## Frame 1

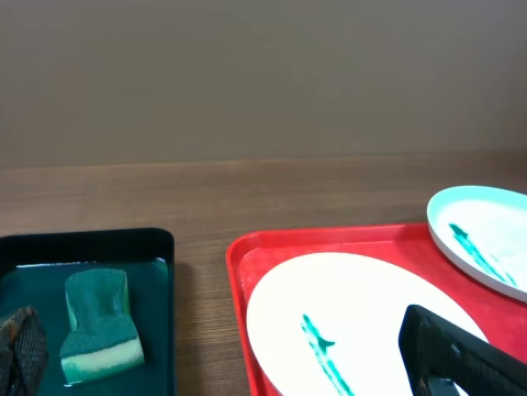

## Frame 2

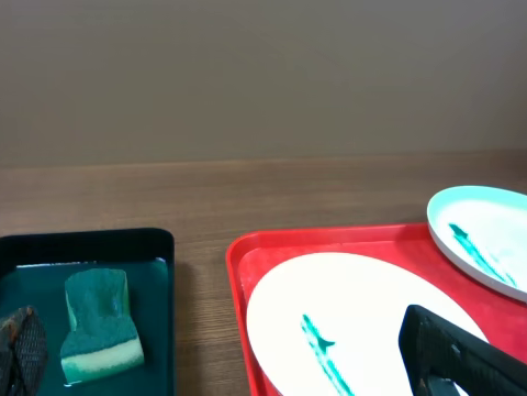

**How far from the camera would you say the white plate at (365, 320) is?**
I'd estimate 12.2 in.

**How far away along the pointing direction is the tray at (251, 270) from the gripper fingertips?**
About 9.0 in.

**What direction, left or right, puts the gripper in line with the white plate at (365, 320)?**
Pretty sure it's right.

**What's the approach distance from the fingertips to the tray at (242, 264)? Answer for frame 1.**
9.4 in or so.

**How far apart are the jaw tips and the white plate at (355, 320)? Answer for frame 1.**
The gap is 10.0 in.

